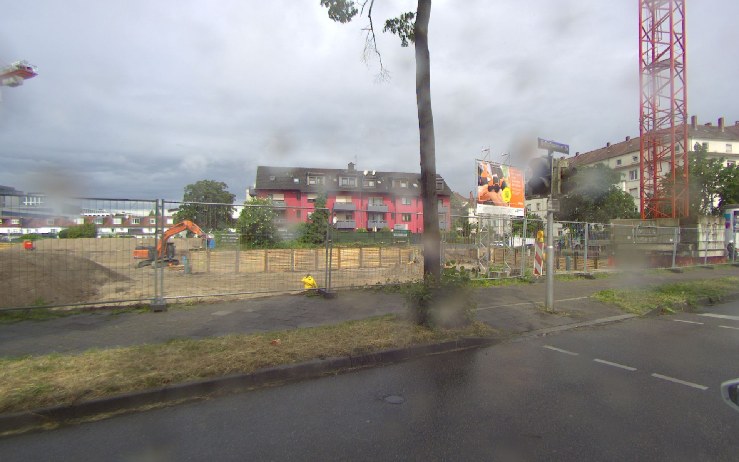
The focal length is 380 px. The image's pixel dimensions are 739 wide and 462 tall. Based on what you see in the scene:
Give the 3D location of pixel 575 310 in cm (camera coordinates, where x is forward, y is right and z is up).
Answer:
(784, 420, -152)

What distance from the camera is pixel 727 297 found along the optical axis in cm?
1003

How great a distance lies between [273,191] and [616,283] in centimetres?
5528

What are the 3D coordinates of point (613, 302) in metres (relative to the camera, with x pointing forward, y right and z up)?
(8.67, 5.52, -1.51)

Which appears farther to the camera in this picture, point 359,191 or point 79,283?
point 359,191

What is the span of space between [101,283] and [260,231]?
17619 millimetres

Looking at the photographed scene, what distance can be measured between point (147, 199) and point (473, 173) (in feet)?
37.0

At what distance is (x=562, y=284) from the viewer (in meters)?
11.0

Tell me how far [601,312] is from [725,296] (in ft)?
18.4

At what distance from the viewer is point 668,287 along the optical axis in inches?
406

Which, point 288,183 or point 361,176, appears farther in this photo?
point 361,176

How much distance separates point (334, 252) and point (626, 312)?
1565 inches

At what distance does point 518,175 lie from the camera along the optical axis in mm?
16210

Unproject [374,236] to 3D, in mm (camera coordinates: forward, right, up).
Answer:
(52815, 347, -297)

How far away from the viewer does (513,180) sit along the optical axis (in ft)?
52.0

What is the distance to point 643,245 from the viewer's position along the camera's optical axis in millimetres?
25207

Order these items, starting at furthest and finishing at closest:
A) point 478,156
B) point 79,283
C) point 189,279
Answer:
1. point 189,279
2. point 79,283
3. point 478,156

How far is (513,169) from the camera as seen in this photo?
16.0 m

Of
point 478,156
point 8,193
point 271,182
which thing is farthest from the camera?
point 271,182

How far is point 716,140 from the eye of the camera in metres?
57.5

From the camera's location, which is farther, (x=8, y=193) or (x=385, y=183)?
(x=385, y=183)

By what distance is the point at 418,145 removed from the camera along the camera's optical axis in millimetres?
6276

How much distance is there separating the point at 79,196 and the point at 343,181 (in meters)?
63.3
